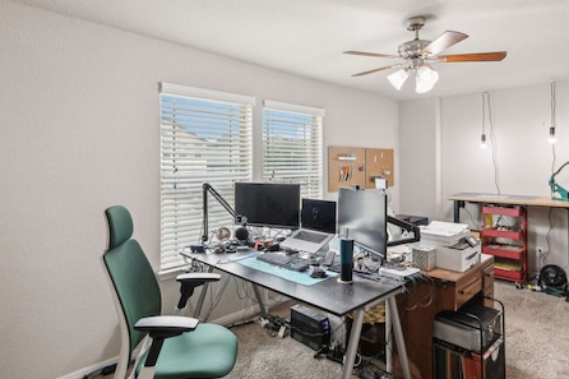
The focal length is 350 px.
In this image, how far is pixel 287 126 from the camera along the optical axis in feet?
12.5

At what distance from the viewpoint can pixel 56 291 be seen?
2.52 m

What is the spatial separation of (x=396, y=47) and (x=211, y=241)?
2291 mm

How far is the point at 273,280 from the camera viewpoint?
2.18m

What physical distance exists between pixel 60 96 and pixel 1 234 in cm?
93

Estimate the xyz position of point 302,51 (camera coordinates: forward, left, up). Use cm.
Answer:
(302, -18, 124)

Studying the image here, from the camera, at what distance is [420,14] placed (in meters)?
2.15

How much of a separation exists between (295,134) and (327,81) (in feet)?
2.68

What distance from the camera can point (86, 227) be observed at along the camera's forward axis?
2.63 m

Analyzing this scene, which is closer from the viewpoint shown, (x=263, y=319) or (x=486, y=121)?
(x=263, y=319)

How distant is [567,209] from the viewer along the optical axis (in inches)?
148

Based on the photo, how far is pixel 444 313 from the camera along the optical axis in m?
2.17

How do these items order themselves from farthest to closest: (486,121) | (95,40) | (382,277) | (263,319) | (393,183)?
(393,183) → (486,121) → (263,319) → (95,40) → (382,277)

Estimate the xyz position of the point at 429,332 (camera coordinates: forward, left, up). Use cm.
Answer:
(213, -92, -89)

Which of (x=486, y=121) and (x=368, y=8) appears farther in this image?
(x=486, y=121)

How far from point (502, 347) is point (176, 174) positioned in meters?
2.74

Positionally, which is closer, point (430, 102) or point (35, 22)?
point (35, 22)

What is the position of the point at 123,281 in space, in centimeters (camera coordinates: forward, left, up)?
(177, 75, -43)

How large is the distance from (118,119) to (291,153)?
176cm

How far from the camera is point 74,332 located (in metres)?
2.60

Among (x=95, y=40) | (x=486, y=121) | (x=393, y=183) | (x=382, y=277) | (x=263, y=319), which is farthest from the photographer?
(x=393, y=183)

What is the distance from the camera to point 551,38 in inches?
98.0

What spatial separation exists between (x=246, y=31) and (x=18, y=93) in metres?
1.52
